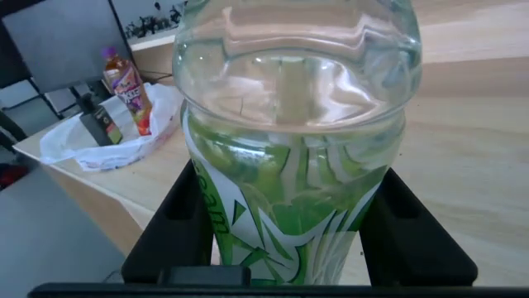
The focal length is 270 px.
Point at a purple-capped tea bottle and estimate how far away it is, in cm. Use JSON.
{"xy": [127, 89], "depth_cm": 56.9}
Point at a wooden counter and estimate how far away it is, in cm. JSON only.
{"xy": [475, 157], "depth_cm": 29.3}
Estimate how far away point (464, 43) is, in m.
0.444
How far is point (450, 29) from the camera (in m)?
0.443
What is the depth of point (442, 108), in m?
0.377
